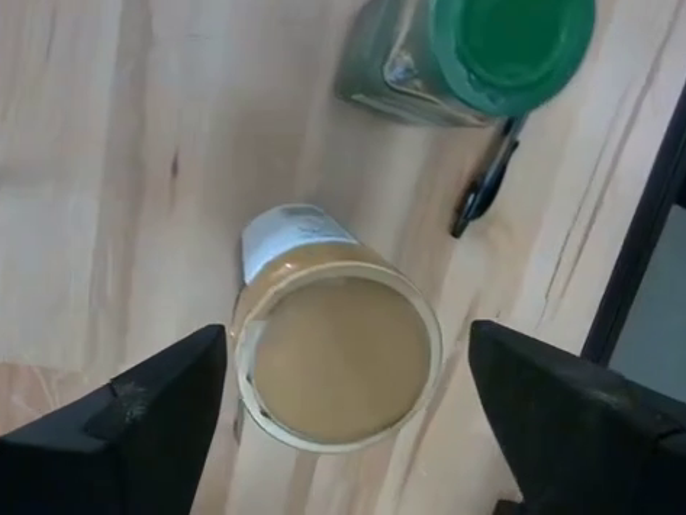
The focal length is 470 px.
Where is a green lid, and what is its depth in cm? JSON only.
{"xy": [508, 36], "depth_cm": 11.7}
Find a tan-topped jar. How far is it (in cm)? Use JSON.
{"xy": [334, 328], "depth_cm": 12.5}
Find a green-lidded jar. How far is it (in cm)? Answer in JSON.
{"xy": [460, 58], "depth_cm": 11.7}
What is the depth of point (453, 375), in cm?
27.2
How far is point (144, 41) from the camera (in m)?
0.199
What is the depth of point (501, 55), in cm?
11.7
